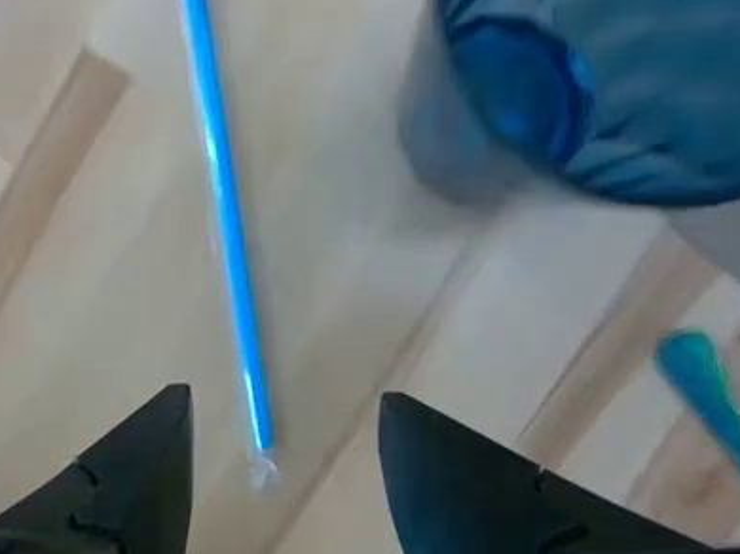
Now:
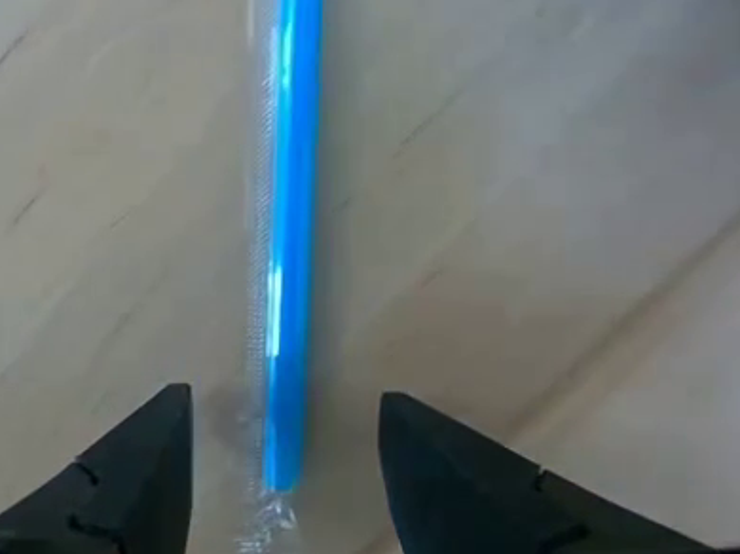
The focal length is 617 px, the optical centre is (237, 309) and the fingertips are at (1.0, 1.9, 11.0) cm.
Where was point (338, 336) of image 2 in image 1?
[282, 355]
